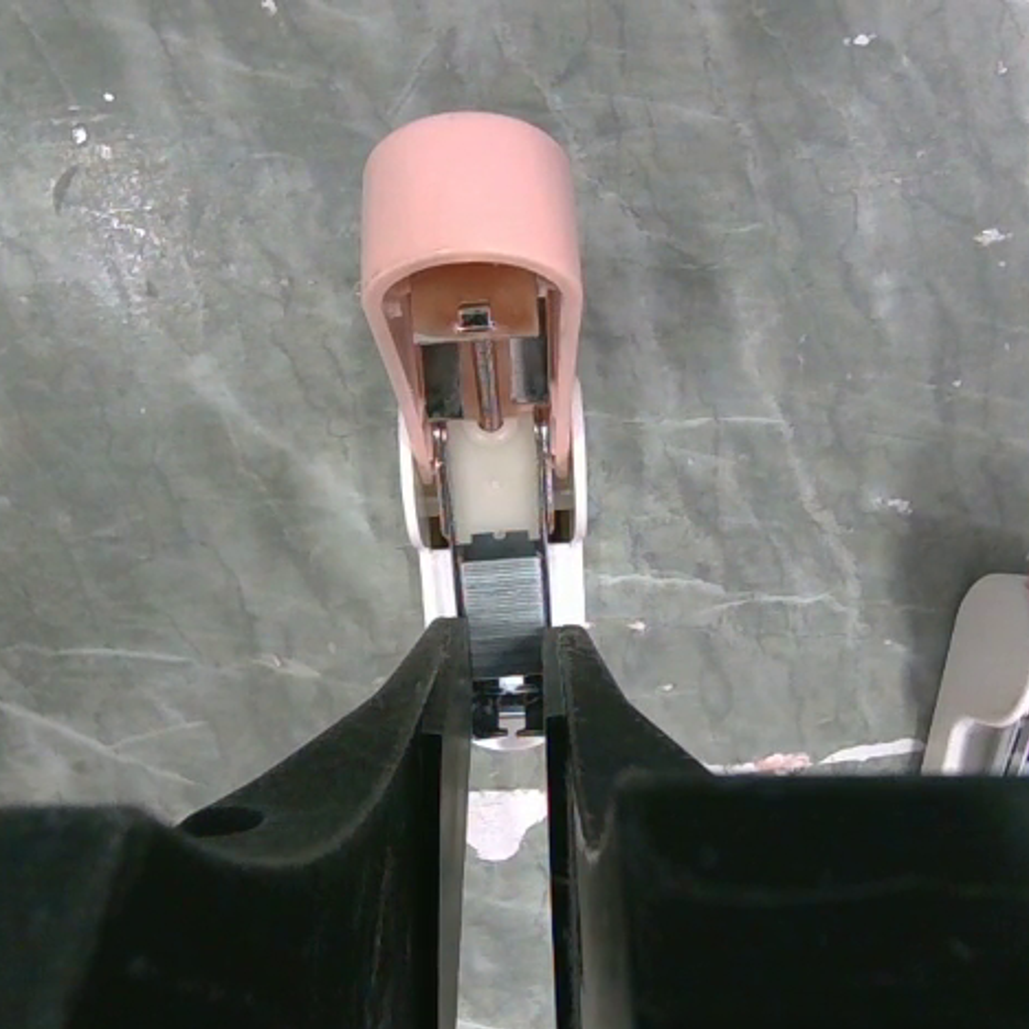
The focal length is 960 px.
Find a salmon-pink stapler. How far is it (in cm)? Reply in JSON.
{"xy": [467, 209], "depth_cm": 8.7}
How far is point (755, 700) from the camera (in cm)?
17.7
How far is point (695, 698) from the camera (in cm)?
17.7
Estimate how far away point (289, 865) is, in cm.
4.3
